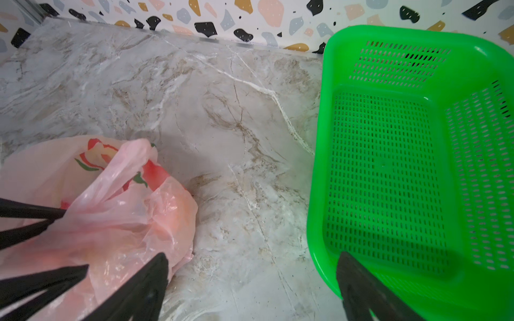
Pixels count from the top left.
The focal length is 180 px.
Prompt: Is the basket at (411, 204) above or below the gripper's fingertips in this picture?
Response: Above

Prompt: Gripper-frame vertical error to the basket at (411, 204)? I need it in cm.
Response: 9.6 cm down

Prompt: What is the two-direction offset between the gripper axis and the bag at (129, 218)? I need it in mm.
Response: 145 mm to the left / 63 mm down

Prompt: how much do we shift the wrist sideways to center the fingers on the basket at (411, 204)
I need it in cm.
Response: 24.6 cm to the right

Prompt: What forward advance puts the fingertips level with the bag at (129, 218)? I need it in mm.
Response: About 94 mm

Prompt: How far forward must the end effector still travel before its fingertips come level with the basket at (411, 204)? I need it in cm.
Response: About 16.2 cm

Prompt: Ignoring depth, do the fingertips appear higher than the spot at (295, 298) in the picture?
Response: Yes

